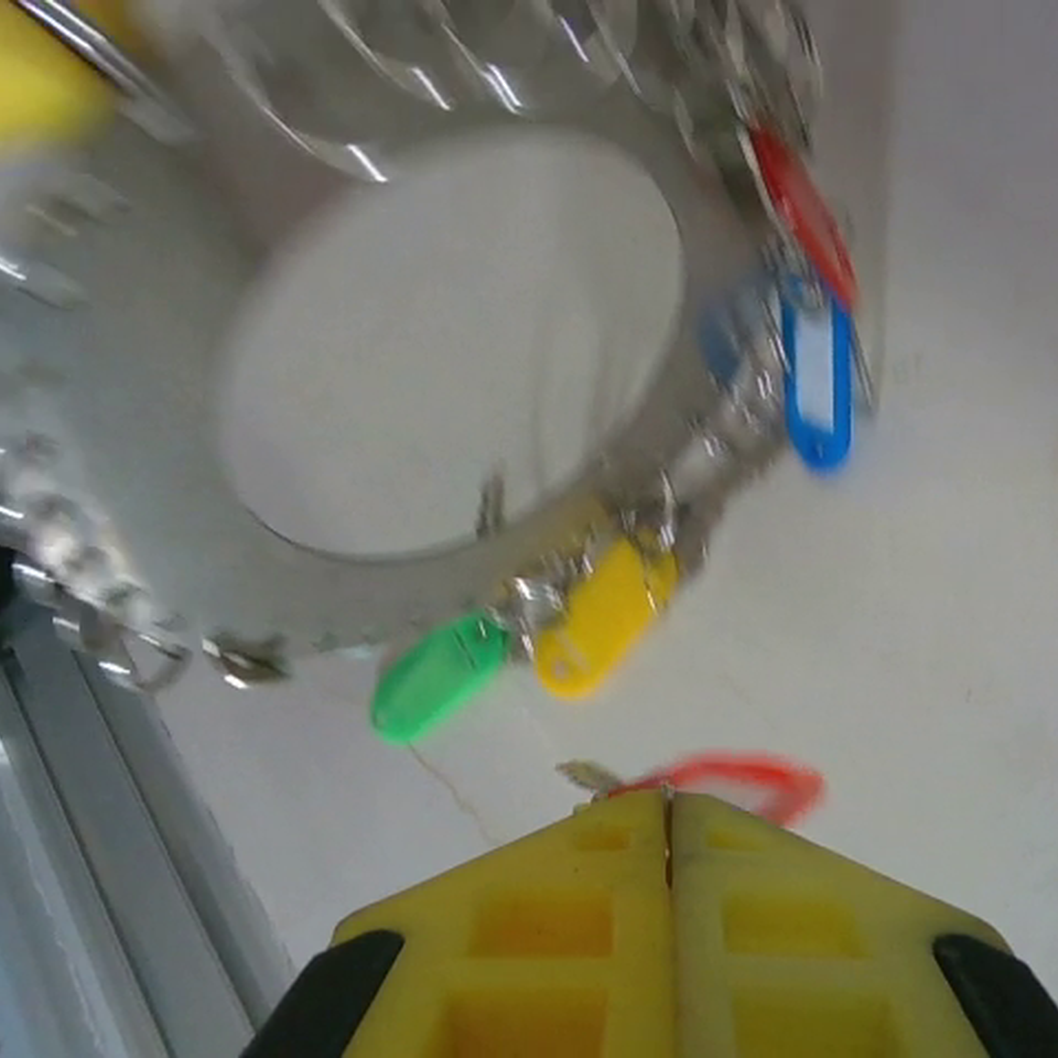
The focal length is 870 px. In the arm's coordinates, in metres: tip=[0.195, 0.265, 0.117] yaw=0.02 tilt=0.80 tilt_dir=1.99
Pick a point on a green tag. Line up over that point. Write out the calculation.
Green tag: pixel (457, 660)
Where the gripper would land: (844, 797)
Gap right in the image: about -0.099 m
Gap up in the image: about 0.033 m
Image right, in the arm's axes = (cos(yaw), sin(yaw)) = (cos(0.02), sin(0.02)) = (1.000, 0.020)
Image up, in the arm's axes = (-sin(yaw), cos(yaw)) = (-0.020, 1.000)
Move = gap right * image right + gap up * image up = -0.099 * (1.000, 0.020) + 0.033 * (-0.020, 1.000) = (-0.100, 0.031) m
Target = tip + move = (0.195, 0.265) + (-0.100, 0.031) = (0.095, 0.296) m
Distance to move = sqrt((-0.100)^2 + 0.031^2) = 0.105 m
Lined up before the move (within 0.02 m)? 0.105 >= 0.02, so no
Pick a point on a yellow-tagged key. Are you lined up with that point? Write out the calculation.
Yellow-tagged key: pixel (629, 589)
Where the gripper would land: (844, 797)
Gap right in the image: about -0.050 m
Gap up in the image: about 0.049 m
Image right, in the arm's axes = (cos(yaw), sin(yaw)) = (cos(0.02), sin(0.02)) = (1.000, 0.020)
Image up, in the arm's axes = (-sin(yaw), cos(yaw)) = (-0.020, 1.000)
Move = gap right * image right + gap up * image up = -0.050 * (1.000, 0.020) + 0.049 * (-0.020, 1.000) = (-0.051, 0.048) m
Target = tip + move = (0.195, 0.265) + (-0.051, 0.048) = (0.144, 0.313) m
Distance to move = sqrt((-0.051)^2 + 0.048^2) = 0.070 m
Lined up (within 0.02 m)? 0.070 >= 0.02, so no
